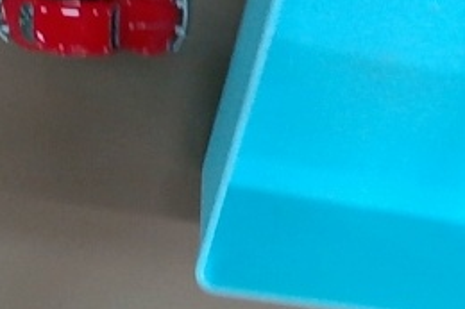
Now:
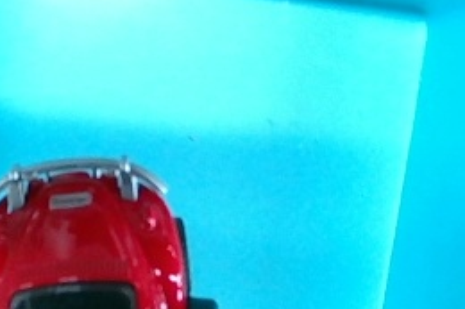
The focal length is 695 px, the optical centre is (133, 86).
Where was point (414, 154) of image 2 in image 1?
out of view
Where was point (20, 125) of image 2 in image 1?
out of view
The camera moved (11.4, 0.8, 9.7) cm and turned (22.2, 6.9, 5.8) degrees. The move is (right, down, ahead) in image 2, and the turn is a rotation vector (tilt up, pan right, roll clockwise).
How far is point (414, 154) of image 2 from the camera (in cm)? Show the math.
In image 1: out of view, so can't triangulate
Estimated depth ~ 33.4 cm
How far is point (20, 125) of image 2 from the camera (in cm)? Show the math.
In image 1: out of view, so can't triangulate
Estimated depth ~ 31.9 cm
